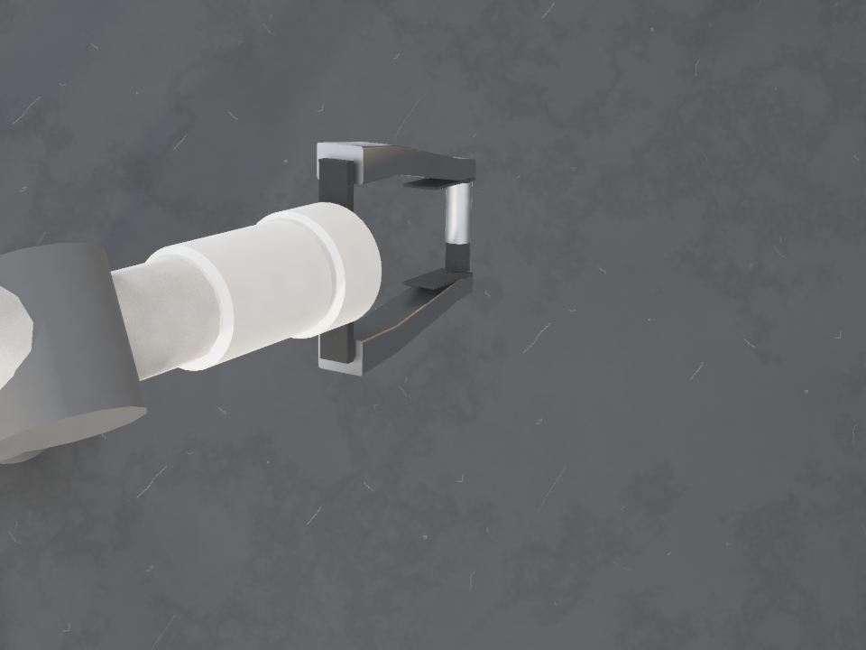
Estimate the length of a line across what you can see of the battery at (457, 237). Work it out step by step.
Actual size ≈ 4.8 cm
Edges: (457, 272), (459, 184)
Apparent size = √((459 − 457)² + (272 − 184)²) = 88 px
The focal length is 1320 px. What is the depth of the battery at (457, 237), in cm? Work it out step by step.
Depth = focal length × actual size / apparent size = 1320 × 4.8 / 88 = 72.0 cm
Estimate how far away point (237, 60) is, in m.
0.888
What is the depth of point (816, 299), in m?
0.862
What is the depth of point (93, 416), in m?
0.461
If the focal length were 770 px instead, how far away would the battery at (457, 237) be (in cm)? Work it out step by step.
Depth = focal length × actual size / apparent size = 770 × 4.8 / 88 = 42.0 cm
